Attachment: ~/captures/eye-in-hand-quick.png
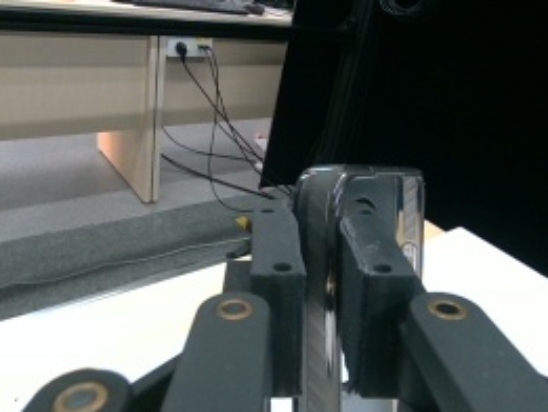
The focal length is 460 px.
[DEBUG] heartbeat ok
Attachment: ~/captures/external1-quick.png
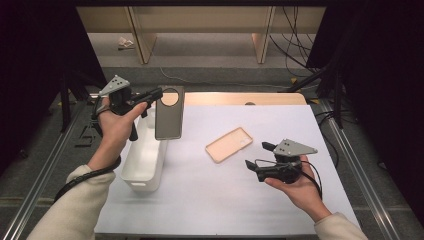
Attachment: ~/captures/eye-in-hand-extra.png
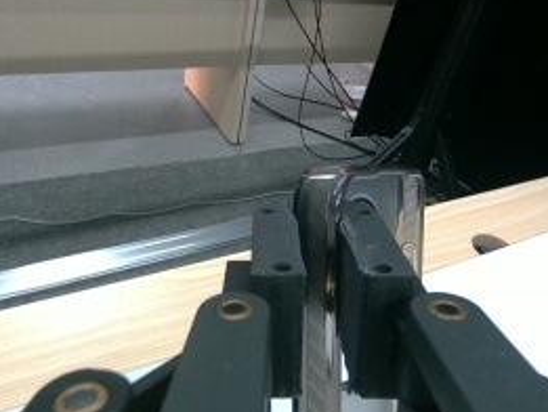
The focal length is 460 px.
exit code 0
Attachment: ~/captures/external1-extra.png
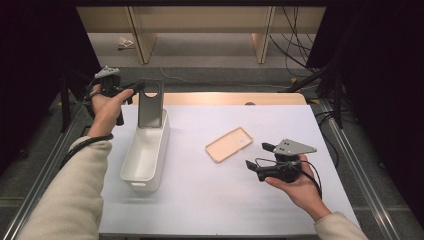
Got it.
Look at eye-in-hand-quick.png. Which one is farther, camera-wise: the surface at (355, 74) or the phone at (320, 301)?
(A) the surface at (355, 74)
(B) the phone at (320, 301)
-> A
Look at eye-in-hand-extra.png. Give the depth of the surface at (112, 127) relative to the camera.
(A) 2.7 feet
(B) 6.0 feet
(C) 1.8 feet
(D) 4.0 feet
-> B
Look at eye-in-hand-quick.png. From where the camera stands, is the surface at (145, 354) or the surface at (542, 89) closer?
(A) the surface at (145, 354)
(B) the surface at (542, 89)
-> A
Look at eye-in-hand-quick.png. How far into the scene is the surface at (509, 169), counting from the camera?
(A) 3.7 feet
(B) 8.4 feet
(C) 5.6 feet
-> A
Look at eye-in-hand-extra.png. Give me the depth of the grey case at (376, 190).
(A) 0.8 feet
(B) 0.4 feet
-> B
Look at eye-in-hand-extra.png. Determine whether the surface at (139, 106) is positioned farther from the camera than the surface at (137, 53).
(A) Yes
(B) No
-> A
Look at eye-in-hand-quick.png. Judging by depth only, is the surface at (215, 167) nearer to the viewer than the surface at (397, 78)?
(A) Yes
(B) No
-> B
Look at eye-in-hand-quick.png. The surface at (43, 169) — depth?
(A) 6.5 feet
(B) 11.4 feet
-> A
